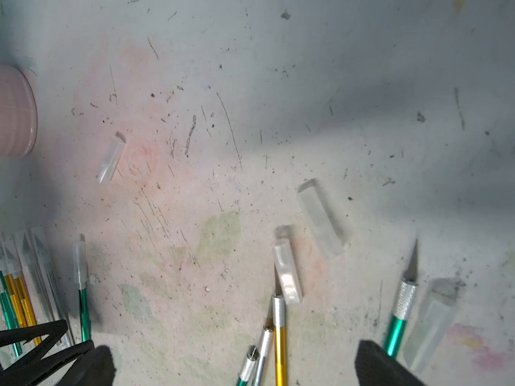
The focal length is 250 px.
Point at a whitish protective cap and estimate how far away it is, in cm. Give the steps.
Pixel: (109, 163)
Endpoints: (101, 183), (120, 137)
Span in the image = sqrt((120 - 101)^2 + (183 - 137)^2) = 50 px
True span: about 4.6 cm
Depth = focal length * true span / span in the image = 250 * 4.6 / 50 = 23.0 cm
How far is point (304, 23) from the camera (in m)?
0.144
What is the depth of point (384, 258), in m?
0.145
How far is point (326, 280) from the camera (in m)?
0.162
